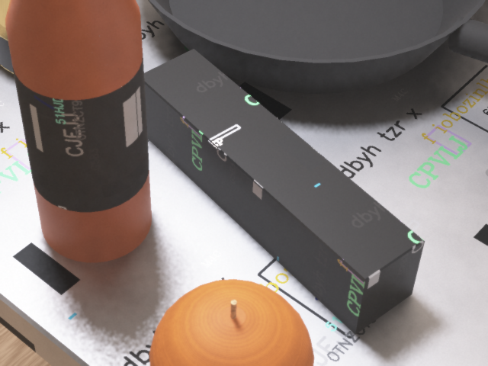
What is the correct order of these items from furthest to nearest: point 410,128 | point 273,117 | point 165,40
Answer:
point 165,40 > point 410,128 > point 273,117

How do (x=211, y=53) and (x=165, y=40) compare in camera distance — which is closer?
(x=211, y=53)

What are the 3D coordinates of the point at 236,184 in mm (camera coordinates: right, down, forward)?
(-4, 1, 541)

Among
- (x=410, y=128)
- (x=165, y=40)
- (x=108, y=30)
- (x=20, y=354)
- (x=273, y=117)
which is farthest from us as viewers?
(x=20, y=354)

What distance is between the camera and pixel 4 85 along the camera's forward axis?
0.635m

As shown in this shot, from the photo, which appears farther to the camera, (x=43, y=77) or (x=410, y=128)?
(x=410, y=128)

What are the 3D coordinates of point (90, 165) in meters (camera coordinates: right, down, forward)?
(-0.073, -0.008, 0.488)

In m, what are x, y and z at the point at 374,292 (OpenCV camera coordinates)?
(0.063, 0.053, 0.498)

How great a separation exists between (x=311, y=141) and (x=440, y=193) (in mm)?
82

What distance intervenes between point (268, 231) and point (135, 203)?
0.232 ft

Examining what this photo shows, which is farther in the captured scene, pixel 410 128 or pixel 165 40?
pixel 165 40

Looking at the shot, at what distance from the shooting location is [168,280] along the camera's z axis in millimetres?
535

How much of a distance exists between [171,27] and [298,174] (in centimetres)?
16.3

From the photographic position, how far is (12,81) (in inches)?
25.10

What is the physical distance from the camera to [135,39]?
0.458 m

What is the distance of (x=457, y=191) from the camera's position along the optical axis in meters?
0.584

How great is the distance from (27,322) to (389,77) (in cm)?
26.9

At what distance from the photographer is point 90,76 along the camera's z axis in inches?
17.71

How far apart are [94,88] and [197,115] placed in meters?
0.109

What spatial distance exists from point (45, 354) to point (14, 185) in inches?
4.08

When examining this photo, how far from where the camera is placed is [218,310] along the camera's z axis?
0.439m

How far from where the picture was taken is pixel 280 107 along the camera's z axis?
0.628 meters

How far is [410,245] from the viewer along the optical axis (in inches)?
19.59
